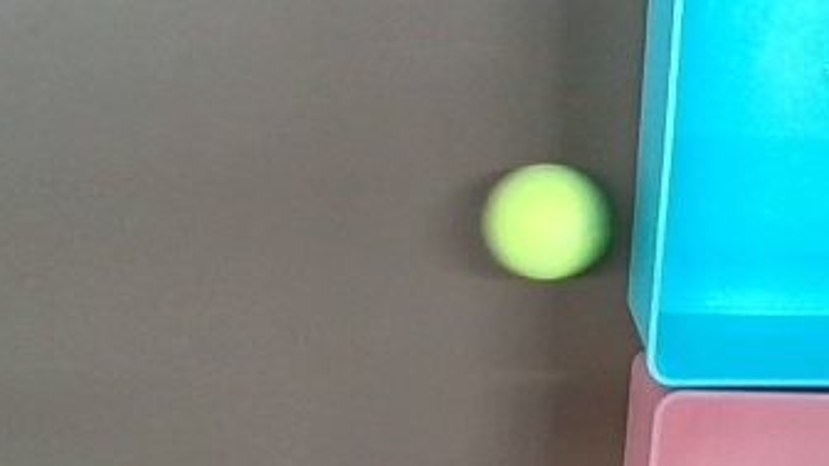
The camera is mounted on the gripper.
The tennis ball at (544, 220) is approximately 3 inches in width.
